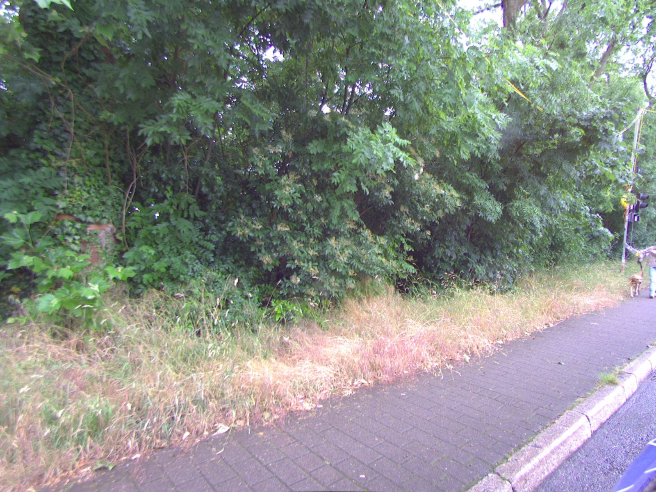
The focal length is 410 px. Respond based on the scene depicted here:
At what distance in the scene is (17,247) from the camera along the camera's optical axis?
3.42 m

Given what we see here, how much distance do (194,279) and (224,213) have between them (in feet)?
3.05

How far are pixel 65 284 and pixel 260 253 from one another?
76.6 inches

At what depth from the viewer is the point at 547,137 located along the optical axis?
702 cm

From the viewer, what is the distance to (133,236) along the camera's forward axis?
14.3 ft

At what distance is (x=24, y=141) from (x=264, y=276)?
291 cm

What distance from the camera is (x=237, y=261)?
500cm

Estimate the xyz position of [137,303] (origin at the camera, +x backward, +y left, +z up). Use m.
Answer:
(-4.08, 1.89, -0.55)

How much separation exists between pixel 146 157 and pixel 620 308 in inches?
362

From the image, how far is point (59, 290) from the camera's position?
3.13 m

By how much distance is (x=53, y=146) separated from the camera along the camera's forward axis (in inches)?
152

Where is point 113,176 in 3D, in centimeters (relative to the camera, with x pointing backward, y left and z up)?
(-419, 219, 68)

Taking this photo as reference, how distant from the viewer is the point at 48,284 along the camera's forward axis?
3.74 m

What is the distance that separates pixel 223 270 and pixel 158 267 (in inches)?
32.0

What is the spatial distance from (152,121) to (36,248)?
140 centimetres

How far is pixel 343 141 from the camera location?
421 cm

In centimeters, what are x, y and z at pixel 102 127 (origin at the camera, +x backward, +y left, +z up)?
(-401, 220, 112)

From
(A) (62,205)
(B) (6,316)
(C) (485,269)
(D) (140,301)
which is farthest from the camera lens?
(C) (485,269)

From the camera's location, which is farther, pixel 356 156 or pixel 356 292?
pixel 356 292

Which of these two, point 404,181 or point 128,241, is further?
point 404,181

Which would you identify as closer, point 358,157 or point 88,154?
point 358,157

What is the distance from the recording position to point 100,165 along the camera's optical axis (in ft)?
13.5

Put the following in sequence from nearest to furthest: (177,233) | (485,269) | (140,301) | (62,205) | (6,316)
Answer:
1. (6,316)
2. (62,205)
3. (140,301)
4. (177,233)
5. (485,269)
